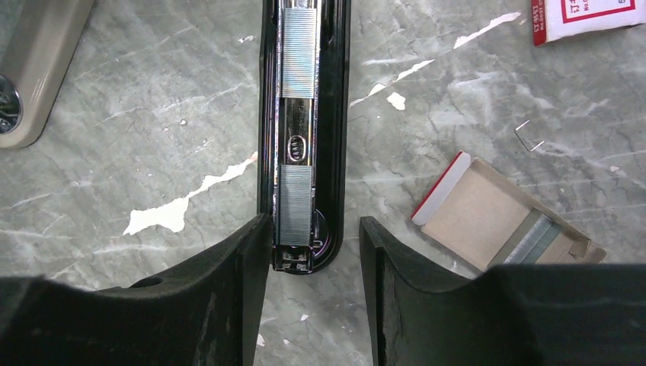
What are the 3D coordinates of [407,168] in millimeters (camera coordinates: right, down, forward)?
(37, -6, 156)

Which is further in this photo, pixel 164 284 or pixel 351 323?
pixel 351 323

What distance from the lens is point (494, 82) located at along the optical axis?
0.484 ft

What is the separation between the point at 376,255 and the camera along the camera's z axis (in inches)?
3.90

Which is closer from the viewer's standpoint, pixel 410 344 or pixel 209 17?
pixel 410 344

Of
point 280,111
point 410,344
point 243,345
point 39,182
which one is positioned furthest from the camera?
point 39,182

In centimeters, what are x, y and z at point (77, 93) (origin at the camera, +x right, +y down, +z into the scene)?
(-12.2, -4.3, 15.8)

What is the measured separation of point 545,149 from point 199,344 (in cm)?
15.9

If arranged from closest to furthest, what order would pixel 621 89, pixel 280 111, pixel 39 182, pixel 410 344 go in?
pixel 410 344, pixel 280 111, pixel 621 89, pixel 39 182

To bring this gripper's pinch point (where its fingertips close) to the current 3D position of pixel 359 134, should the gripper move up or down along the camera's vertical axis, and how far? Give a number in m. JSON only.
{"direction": "up", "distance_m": 0.041}

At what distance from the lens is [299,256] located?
0.14 metres

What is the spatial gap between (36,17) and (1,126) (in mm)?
54

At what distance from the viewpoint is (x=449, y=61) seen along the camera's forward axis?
0.15 metres

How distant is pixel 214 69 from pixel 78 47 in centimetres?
6.6

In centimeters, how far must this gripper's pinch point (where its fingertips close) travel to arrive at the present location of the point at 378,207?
3.2

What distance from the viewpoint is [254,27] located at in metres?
0.15

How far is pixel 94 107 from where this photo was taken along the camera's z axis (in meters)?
0.16

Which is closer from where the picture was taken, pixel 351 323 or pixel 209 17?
pixel 209 17

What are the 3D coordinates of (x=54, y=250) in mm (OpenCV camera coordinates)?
(-146, 37, 173)

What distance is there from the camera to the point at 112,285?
0.17 m

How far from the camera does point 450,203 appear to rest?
6.19 inches

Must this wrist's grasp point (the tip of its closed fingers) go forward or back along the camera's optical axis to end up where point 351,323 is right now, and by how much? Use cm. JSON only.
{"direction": "forward", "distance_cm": 2.3}

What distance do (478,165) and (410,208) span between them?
37mm

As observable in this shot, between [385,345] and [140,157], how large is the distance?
142 millimetres

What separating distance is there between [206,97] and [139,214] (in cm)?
6.9

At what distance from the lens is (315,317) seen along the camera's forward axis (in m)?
0.17

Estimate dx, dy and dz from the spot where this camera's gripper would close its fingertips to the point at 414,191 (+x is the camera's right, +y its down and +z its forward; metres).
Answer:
(0.046, -0.014, 0.009)
